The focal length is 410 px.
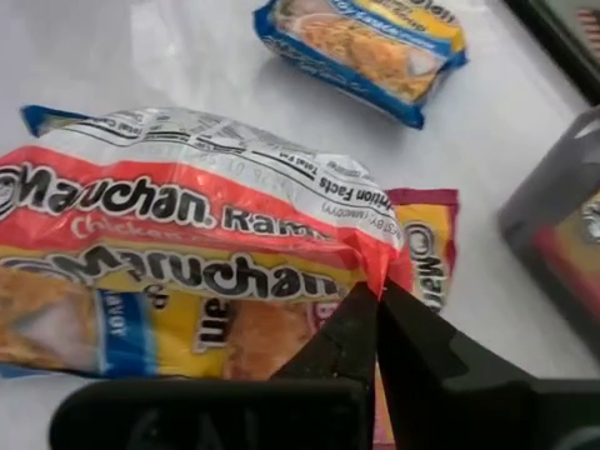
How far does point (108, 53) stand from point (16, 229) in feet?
0.682

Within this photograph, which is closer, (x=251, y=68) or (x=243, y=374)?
(x=243, y=374)

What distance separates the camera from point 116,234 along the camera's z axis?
0.328 ft

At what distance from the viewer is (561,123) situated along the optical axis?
0.302m

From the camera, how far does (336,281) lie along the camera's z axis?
0.104m

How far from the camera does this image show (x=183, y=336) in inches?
6.82

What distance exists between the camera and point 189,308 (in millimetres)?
175

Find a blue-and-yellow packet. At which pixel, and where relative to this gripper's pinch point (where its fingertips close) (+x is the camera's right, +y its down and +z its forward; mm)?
[94, 331], offset (-101, 23, 58)

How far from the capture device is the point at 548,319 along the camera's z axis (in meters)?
0.225

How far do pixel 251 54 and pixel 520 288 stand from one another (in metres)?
0.236

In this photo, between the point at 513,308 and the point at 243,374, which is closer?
the point at 243,374

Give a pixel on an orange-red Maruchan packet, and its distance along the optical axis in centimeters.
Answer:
(180,199), 9.9 centimeters

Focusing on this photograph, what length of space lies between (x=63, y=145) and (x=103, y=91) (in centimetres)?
16.9

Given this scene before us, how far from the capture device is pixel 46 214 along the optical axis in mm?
104

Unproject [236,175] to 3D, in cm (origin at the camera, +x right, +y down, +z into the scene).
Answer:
(-1.6, -1.2, 10.4)

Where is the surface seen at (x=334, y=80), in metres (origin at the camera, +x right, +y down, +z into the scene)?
(0.023, -0.096, 0.268)

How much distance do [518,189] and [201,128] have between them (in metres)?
0.208

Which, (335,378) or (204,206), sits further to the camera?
(204,206)

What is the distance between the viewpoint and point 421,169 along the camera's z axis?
0.263 metres
